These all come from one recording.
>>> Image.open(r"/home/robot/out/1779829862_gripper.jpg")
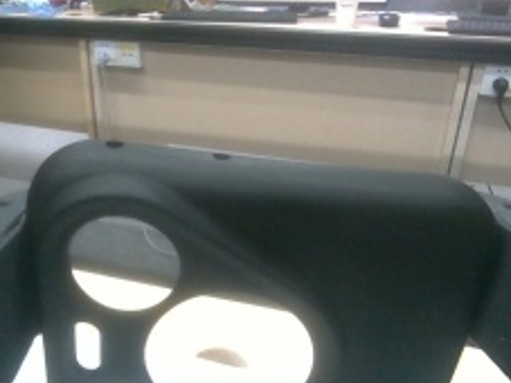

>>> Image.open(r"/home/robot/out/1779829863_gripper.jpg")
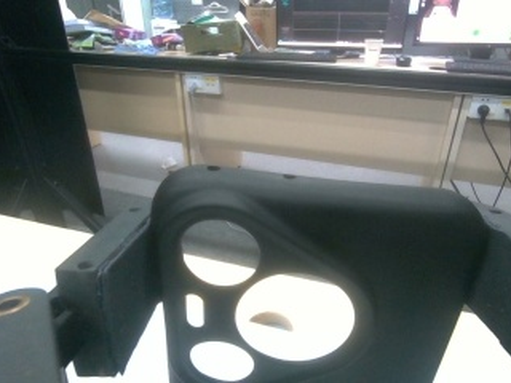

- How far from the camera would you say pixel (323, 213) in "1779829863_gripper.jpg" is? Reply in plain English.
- I'd estimate 0.08 m.
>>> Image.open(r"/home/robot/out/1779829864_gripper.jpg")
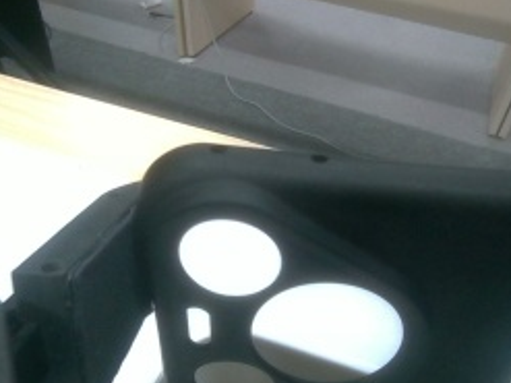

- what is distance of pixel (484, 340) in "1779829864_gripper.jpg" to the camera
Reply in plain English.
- Around 0.09 m.
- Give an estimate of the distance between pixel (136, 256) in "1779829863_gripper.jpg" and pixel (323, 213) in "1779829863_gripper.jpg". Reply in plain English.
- Around 0.04 m.
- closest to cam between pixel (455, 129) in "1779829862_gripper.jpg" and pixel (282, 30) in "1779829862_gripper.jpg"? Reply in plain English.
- That would be pixel (282, 30) in "1779829862_gripper.jpg".
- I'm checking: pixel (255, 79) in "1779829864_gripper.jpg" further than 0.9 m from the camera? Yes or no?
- yes
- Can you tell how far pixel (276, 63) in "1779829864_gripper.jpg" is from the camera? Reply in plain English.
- Roughly 1.75 m.
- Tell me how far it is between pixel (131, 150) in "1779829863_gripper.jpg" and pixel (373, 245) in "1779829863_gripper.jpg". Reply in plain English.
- It comes to 2.64 m.
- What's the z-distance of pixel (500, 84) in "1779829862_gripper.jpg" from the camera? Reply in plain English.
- About 1.37 m.
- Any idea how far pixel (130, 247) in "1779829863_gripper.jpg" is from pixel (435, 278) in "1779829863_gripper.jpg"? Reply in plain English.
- Around 0.07 m, point to point.
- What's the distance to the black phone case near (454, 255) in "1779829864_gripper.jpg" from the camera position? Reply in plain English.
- Approximately 0.08 m.
